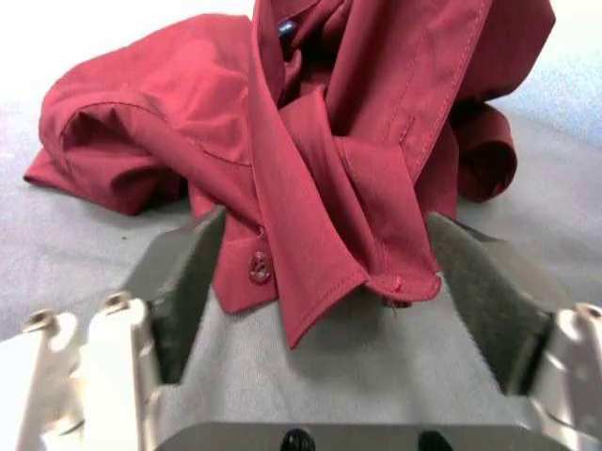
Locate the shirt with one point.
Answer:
(311, 188)

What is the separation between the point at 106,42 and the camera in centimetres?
44.7

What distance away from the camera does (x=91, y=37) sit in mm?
440

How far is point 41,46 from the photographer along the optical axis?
416mm
